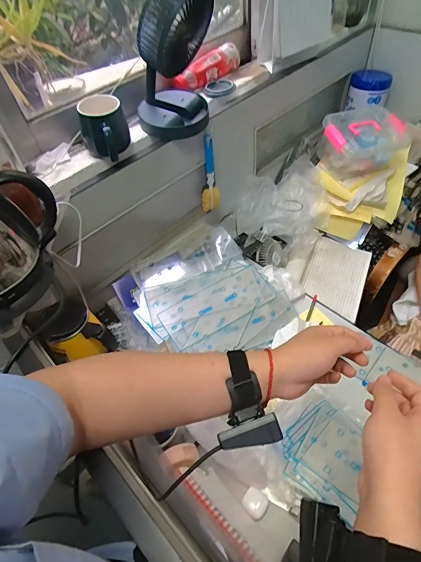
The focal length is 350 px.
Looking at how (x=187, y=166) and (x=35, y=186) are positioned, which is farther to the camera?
(x=187, y=166)

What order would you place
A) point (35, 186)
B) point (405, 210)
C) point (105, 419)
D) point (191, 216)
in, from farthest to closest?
point (405, 210)
point (191, 216)
point (35, 186)
point (105, 419)

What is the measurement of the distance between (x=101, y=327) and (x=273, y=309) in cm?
43.2

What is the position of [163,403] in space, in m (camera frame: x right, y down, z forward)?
(-0.050, 0.128, 0.367)

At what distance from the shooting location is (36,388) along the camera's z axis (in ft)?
0.99

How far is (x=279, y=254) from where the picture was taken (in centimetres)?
105.1

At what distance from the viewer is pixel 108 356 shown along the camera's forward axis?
14.71 inches

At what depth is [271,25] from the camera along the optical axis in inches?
36.86

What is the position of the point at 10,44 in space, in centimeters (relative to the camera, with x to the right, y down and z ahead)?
(-56.7, -66.9, 99.2)

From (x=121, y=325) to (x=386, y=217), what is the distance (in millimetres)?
876

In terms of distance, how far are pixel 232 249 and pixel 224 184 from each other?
0.780 ft

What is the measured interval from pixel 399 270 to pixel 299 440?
0.92 m

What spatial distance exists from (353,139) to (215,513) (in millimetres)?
1157

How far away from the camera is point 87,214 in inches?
27.83

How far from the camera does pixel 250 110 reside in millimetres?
967

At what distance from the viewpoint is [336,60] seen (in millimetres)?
1130

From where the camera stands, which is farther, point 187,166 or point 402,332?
point 402,332

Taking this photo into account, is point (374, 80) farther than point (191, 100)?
Yes

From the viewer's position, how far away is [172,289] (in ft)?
2.81

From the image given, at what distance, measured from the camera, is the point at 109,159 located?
0.73 m

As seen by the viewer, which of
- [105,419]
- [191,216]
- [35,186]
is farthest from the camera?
[191,216]

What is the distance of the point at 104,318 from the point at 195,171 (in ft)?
1.44

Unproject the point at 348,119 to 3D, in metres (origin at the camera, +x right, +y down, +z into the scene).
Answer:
(0.461, -0.542, 1.173)
